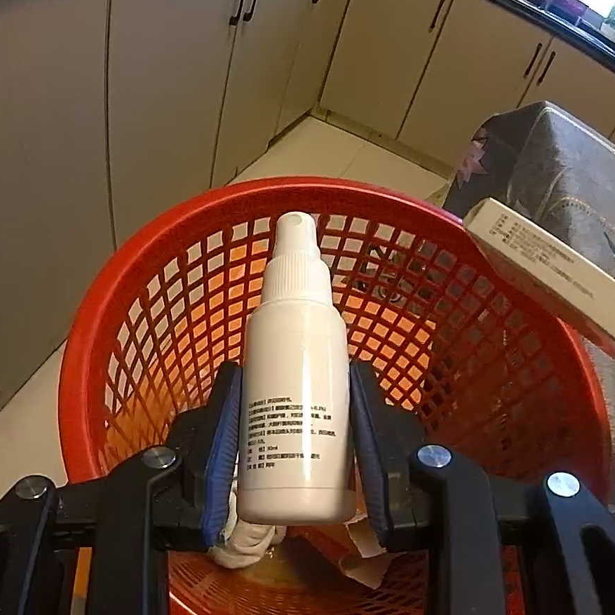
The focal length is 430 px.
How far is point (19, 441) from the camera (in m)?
0.67
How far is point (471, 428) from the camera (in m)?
0.20
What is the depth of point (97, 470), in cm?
9.6
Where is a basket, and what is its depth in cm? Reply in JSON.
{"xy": [500, 383], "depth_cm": 19.1}
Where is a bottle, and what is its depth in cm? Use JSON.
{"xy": [297, 452], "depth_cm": 9.2}
